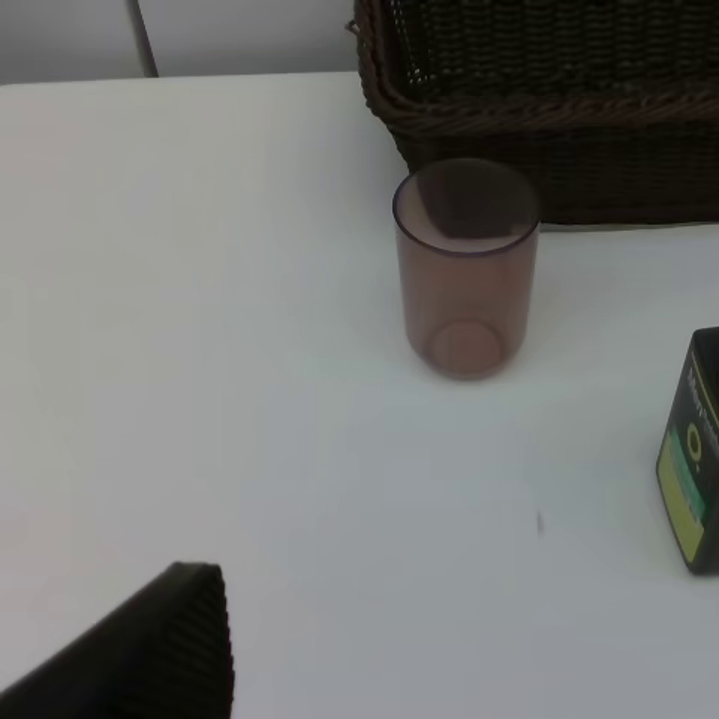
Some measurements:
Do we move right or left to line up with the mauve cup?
left
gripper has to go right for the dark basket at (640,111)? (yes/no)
yes
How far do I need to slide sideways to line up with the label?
8.4cm to the right
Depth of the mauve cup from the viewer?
43.8cm
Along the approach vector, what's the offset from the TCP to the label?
22.7cm
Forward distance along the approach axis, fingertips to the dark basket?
37.3cm
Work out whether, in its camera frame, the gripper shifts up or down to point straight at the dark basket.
up
